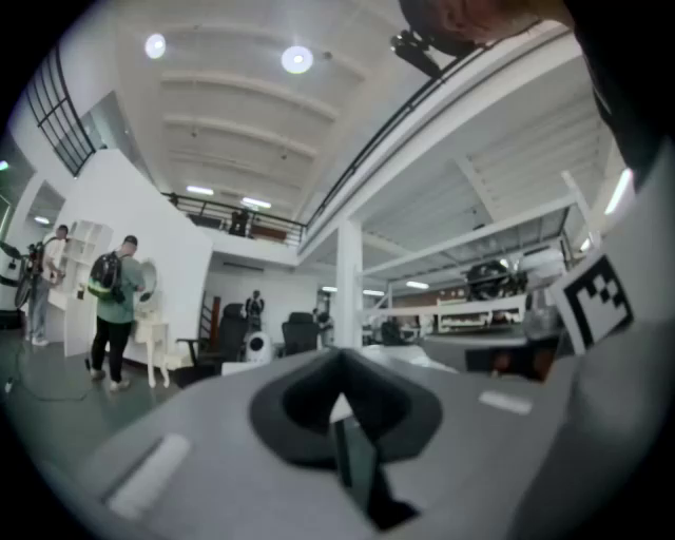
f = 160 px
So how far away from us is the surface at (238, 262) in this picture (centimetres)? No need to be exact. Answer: approx. 408cm
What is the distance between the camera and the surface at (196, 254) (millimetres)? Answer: approx. 1802mm
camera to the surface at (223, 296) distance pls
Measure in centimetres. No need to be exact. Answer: approx. 371cm
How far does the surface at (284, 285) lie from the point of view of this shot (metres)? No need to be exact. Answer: approx. 4.70m
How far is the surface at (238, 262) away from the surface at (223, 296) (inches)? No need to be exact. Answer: approx. 42in
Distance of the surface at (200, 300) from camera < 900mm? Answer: no
